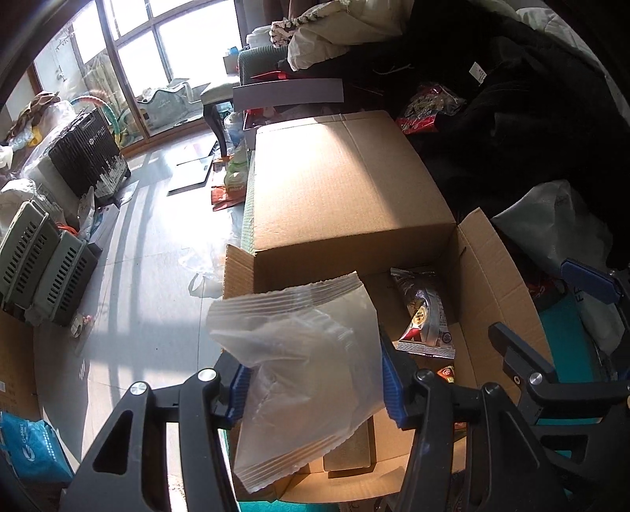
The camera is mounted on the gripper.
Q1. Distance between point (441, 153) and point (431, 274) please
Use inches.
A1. Around 6.8 inches, point to point.

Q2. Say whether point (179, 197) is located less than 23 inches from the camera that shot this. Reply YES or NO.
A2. NO

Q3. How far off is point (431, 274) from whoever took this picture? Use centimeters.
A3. The camera is 30.4 centimeters from point (431, 274).

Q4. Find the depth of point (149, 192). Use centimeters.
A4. 114.4 centimeters or so.

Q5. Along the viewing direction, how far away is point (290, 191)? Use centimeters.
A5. Maybe 27.3 centimeters.

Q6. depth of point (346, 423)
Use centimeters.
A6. That's 8.1 centimeters.

